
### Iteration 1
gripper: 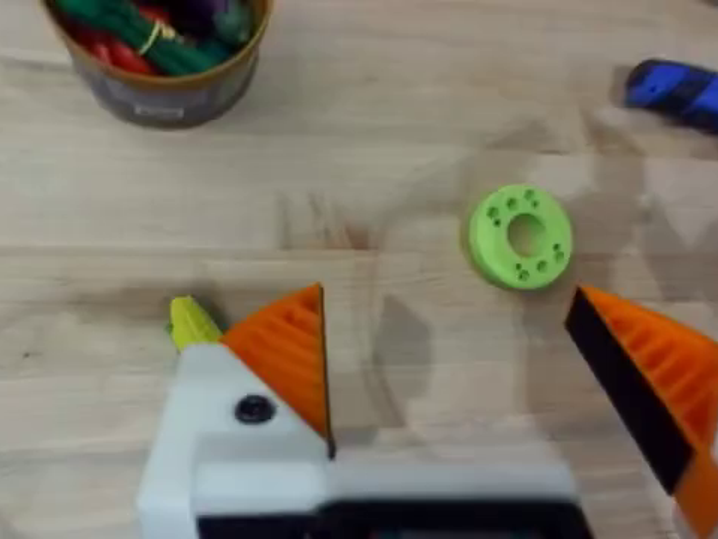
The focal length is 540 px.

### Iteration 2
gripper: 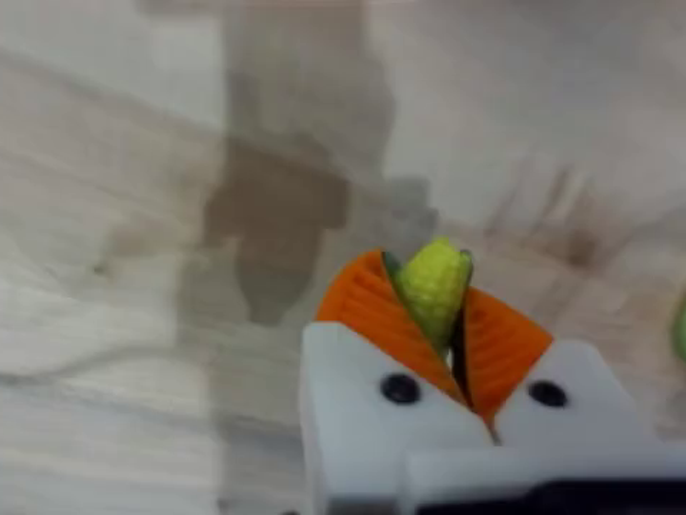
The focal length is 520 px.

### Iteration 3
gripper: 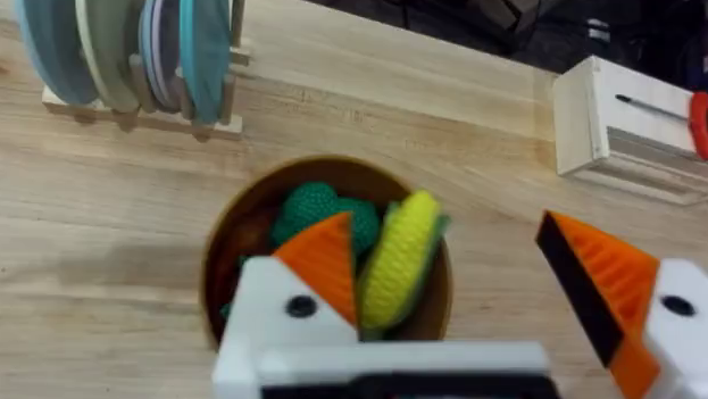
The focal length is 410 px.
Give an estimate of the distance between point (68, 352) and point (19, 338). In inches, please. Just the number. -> 1.1
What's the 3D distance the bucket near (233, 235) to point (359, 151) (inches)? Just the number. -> 6.0
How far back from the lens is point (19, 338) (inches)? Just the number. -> 9.6
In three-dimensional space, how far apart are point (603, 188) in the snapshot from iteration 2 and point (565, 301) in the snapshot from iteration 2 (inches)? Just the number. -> 2.7
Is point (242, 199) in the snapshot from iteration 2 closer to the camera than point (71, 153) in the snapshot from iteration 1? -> yes
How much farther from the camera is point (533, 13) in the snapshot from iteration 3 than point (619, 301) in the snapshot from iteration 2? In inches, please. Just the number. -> 52.4
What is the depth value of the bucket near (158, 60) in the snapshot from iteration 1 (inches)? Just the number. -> 13.5
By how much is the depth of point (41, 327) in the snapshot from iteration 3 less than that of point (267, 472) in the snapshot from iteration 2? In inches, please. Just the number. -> 2.2
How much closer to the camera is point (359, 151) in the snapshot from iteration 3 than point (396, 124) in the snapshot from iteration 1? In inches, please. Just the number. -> 4.1
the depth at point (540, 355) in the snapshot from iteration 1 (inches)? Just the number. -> 18.5
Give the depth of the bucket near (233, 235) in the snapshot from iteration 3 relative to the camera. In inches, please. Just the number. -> 9.4
